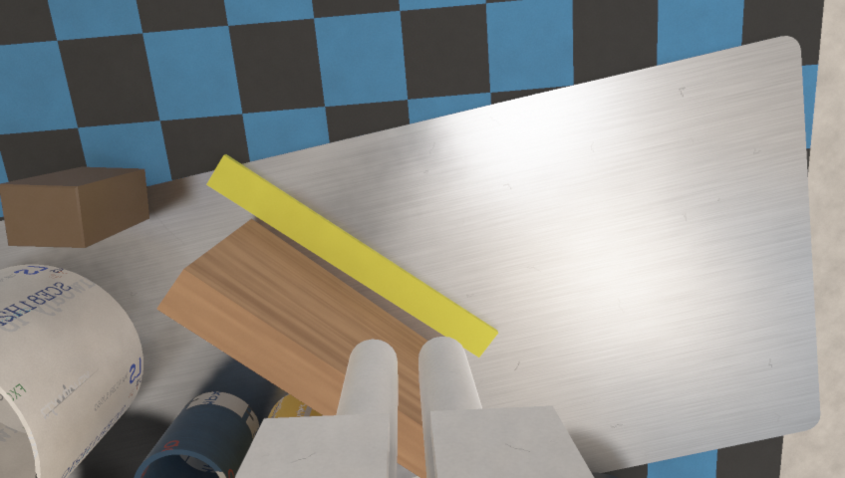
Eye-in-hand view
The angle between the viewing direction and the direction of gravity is 14 deg.
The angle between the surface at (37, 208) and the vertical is 90 deg.
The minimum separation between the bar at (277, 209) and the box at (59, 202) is 3.5 centimetres.
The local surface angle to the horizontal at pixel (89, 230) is 90 deg.
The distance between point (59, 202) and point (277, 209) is 10.4 centimetres.
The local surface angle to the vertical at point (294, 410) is 0 deg.
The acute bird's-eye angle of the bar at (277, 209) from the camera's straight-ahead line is 52 deg.
